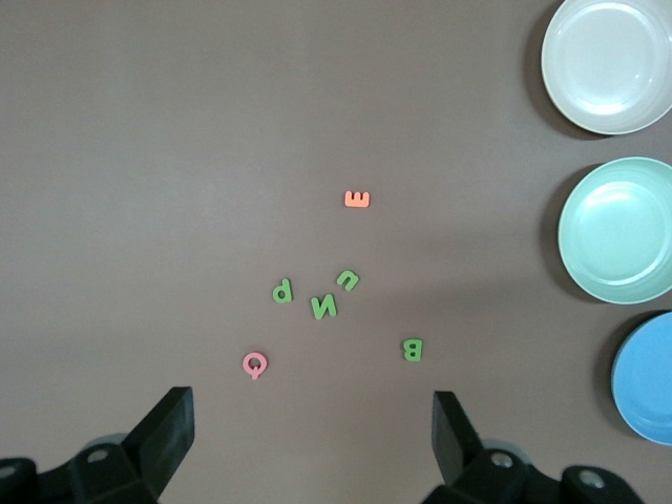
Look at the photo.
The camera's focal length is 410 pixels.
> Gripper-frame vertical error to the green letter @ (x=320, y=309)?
It's 45 millimetres down.
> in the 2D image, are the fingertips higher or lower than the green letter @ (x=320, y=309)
The fingertips are lower in the 2D image.
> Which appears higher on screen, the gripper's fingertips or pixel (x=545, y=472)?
In the image, the gripper's fingertips appear higher than pixel (x=545, y=472).
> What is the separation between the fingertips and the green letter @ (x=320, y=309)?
It's 400 millimetres.
